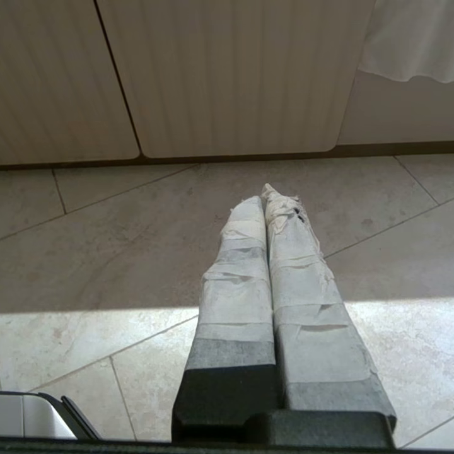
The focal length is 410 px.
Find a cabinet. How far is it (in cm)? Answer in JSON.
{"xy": [229, 75], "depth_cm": 72.0}
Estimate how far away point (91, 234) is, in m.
0.858
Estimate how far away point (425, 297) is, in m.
0.758
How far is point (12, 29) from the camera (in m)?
0.634
